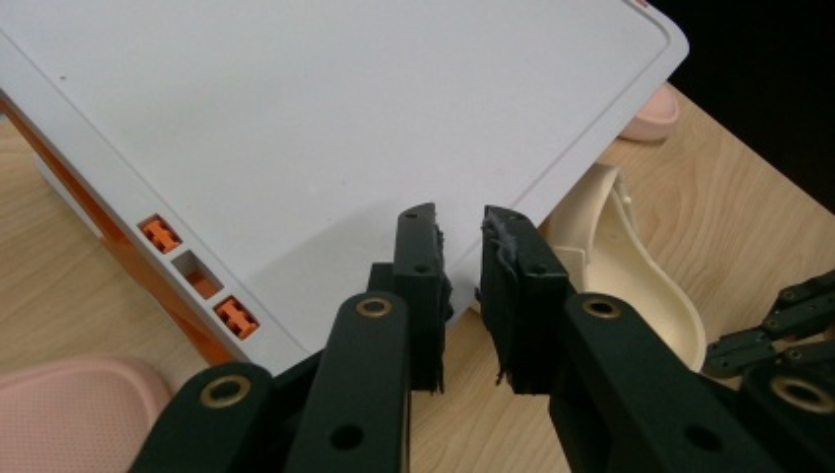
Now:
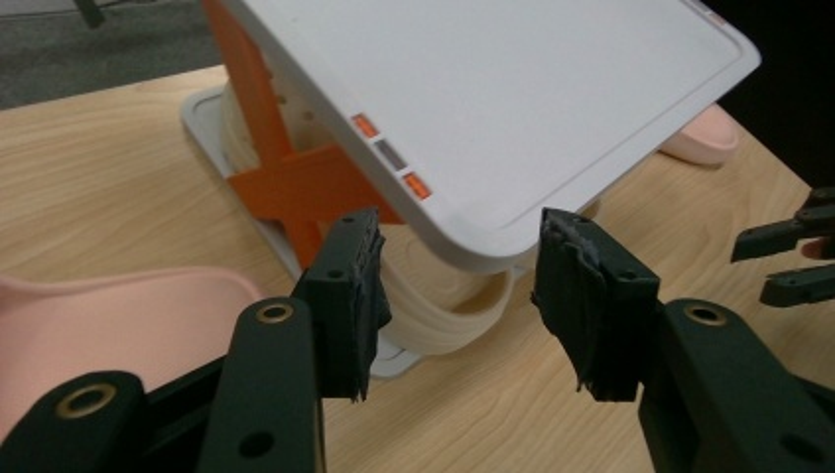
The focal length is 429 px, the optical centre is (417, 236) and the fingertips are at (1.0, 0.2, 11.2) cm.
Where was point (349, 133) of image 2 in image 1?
[141, 245]
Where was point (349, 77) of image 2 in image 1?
[146, 158]
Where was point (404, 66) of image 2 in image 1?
[231, 126]
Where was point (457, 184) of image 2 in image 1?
[309, 291]
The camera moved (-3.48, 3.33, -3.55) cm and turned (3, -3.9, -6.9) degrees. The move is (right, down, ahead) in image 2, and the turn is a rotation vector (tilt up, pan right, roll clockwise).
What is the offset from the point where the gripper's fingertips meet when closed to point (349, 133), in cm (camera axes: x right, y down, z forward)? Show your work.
Match in image 1: (141, 245)
Lens distortion: small
With the camera's turn undone = (141, 245) rotated by (-3, 3.9, 6.9) degrees = (180, 236)
Parallax in x = 180 − 349 = -169 px
Pixels from centre = 180 − 417 = -237 px
Depth = (focal length × move right − pixels from centre × move ahead) ÷ parallax = (429 × (-3.48) − (-237) × (-3.55)) ÷ (-169) = (-1492.92 − 841.35) ÷ (-169) = -2334.27 ÷ (-169) = 13.8 cm
Right of the camera = (x − centre x) × depth ÷ focal length = (349 − 417) × 13.8 ÷ 429 = -2.2 cm
Down from the camera = (y − centre y) × depth ÷ focal length = (133 − 236) × 13.8 ÷ 429 = -3.3 cm
From the fingertips = (right, down, depth) − fingertips = (-2.2, -3.3, 13.8) − (1.0, 0.2, 11.2) = (-3.2, -3.5, 2.6) cm
Between the fingers? no
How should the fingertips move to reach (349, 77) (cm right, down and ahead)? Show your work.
Match in image 1: (146, 158)
Lens distortion: small
With the camera's turn undone = (146, 158) rotated by (-3, 3.9, 6.9) degrees = (197, 155)
Parallax in x = 197 − 349 = -152 px
Pixels from centre = 197 − 417 = -220 px
Depth = (focal length × move right − pixels from centre × move ahead) ÷ parallax = (429 × (-3.48) − (-220) × (-3.55)) ÷ (-152) = (-1492.92 − 781) ÷ (-152) = -2273.92 ÷ (-152) = 15.0 cm
Right of the camera = (x − centre x) × depth ÷ focal length = (349 − 417) × 15.0 ÷ 429 = -2.4 cm
Down from the camera = (y − centre y) × depth ÷ focal length = (77 − 236) × 15.0 ÷ 429 = -5.6 cm
From the fingertips = (right, down, depth) − fingertips = (-2.4, -5.6, 15.0) − (1.0, 0.2, 11.2) = (-3.4, -5.8, 3.8) cm
Between the fingers? no
